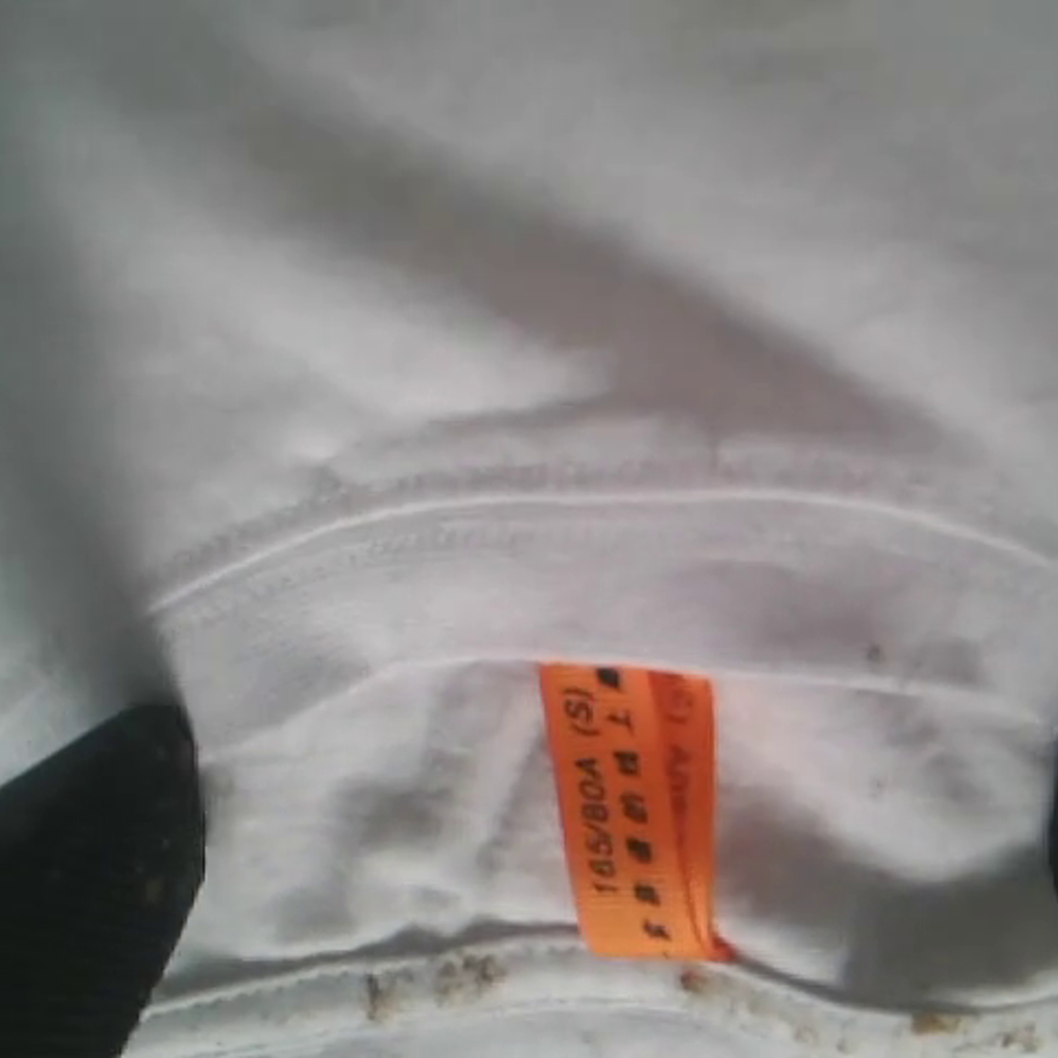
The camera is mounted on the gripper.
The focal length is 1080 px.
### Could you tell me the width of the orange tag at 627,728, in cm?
It's about 1.5 cm across.

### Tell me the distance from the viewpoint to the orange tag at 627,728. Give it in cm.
The orange tag at 627,728 sits about 10.9 cm away.

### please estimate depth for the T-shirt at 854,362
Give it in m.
Roughly 0.098 m.

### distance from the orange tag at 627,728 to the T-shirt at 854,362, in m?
Straight line: 0.042 m.

